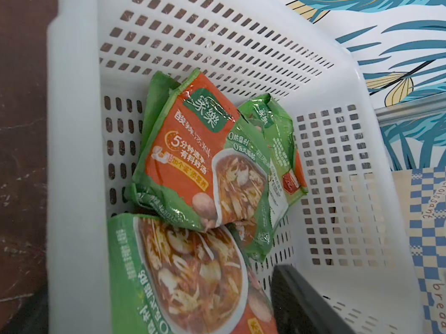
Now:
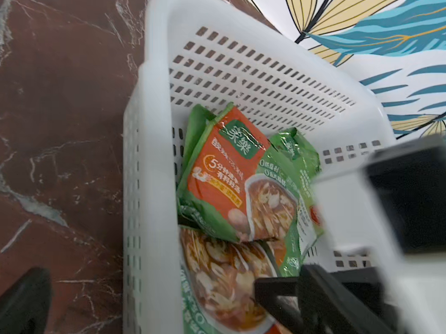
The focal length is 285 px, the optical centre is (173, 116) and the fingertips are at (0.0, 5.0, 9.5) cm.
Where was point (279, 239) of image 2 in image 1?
[247, 219]
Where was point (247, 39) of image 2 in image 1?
out of view
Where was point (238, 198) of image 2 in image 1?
[205, 179]
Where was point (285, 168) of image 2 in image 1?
[255, 140]
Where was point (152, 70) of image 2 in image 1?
[68, 25]
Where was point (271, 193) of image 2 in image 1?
[240, 169]
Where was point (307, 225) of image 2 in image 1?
[279, 195]
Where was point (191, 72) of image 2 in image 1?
[146, 32]
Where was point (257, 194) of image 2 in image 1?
[224, 172]
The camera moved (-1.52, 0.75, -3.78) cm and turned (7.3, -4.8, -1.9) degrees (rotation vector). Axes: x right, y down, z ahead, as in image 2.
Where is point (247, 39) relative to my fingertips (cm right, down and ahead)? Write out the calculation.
Same point in image 1: out of view, so can't triangulate
Estimated depth ≈ 21.3 cm
Right of the camera ≈ 5.5 cm
Down from the camera ≈ -5.4 cm
Offset = (right, down, depth) − fingertips = (5.5, -5.4, 21.3) − (0.0, 5.0, 9.5) = (5.5, -10.4, 11.8) cm
Is that point where the fingertips would close? no
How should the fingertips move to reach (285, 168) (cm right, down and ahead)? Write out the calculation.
Same point in image 1: (255, 140)
Lens distortion: small, but non-square pixels can throw off triangulation
Estimated depth ≈ 29.0 cm
Right of the camera ≈ 11.4 cm
Down from the camera ≈ 5.0 cm
Offset = (right, down, depth) − fingertips = (11.4, 5.0, 29.0) − (0.0, 5.0, 9.5) = (11.4, 0.0, 19.5) cm
Is that point where the fingertips would close? no
